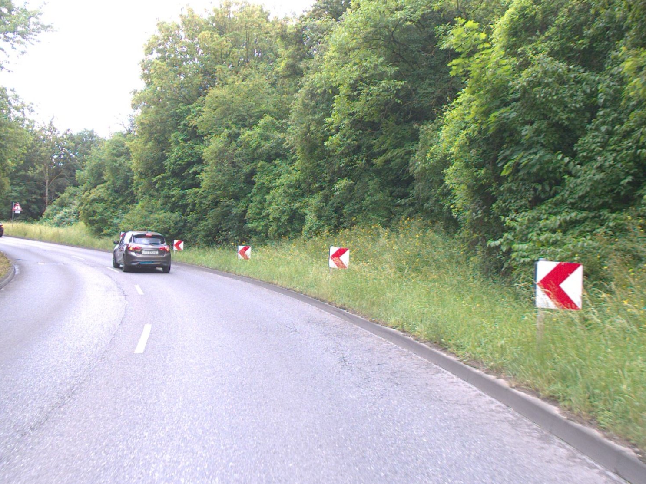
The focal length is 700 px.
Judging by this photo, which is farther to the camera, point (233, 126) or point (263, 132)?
point (233, 126)

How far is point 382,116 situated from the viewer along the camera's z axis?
22.3 meters

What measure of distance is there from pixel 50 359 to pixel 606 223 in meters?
8.59

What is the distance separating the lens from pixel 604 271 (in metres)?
10.9

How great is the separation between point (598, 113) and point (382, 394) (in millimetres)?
7123

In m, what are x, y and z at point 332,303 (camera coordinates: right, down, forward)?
(0.21, 1.23, 14.79)

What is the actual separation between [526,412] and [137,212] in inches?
1718

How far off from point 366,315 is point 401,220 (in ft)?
32.6

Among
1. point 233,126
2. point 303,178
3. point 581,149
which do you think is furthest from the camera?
point 233,126

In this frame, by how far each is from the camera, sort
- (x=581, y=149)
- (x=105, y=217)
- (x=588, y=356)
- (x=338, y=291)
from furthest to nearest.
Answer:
(x=105, y=217) > (x=338, y=291) > (x=581, y=149) > (x=588, y=356)

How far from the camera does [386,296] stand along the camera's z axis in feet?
41.3

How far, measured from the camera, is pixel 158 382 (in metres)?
7.50

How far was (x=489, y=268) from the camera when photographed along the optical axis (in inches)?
588

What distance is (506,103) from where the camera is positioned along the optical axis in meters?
13.8

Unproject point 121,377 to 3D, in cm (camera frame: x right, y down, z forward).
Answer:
(-222, 143, 769)

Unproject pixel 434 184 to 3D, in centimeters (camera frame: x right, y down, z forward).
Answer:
(295, -146, 1875)

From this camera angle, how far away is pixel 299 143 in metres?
27.4

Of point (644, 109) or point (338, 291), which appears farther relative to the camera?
point (338, 291)

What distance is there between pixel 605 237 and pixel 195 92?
36.2 m

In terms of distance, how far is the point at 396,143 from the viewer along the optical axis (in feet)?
73.0

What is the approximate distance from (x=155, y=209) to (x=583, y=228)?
34244mm

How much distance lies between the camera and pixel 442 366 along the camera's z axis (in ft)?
28.0

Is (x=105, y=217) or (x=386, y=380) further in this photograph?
(x=105, y=217)
